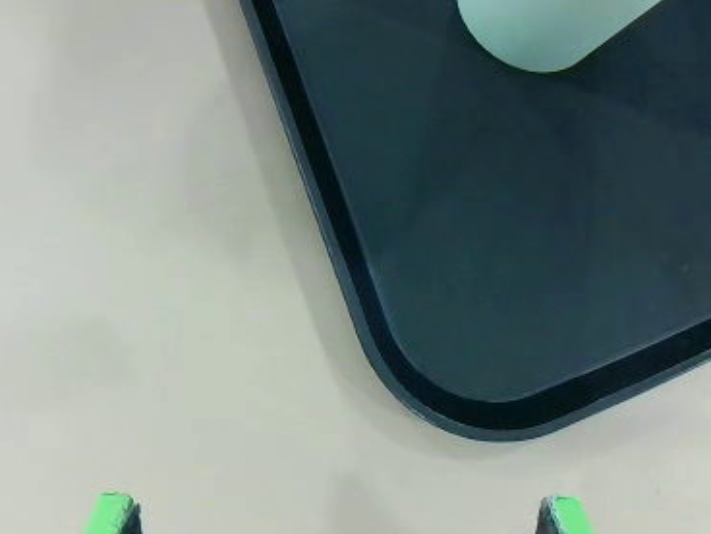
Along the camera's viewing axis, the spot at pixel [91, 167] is 26.7 cm out.
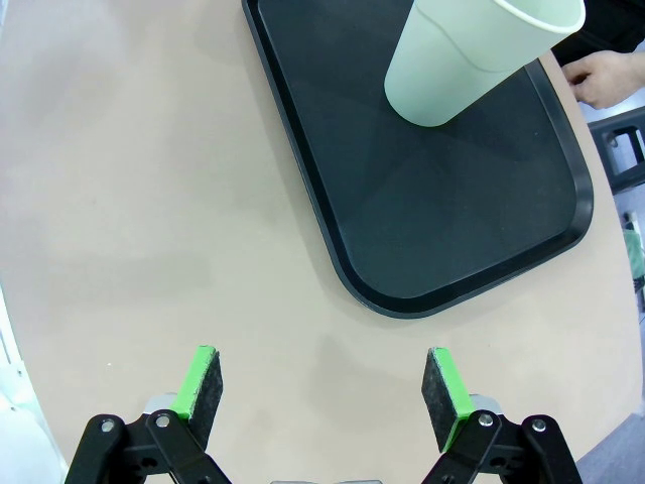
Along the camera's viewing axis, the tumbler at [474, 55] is 16.3 cm out.
